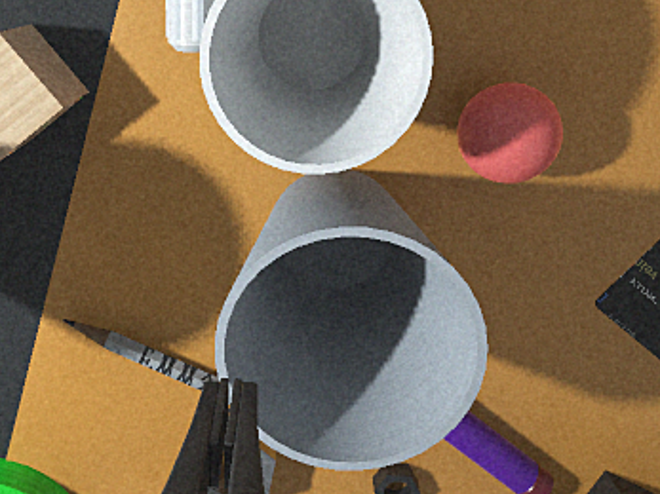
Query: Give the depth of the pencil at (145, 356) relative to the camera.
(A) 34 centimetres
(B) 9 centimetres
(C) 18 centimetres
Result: A
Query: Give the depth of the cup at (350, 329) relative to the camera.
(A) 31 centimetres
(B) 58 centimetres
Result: A
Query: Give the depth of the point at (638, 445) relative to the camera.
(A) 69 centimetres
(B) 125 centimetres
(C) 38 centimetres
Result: C
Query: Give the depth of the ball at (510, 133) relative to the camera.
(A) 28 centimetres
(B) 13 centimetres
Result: A
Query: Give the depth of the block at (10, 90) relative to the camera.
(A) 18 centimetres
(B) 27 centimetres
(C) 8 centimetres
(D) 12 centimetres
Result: B
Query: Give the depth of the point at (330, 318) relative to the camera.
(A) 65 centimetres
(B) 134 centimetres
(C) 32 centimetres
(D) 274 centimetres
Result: C
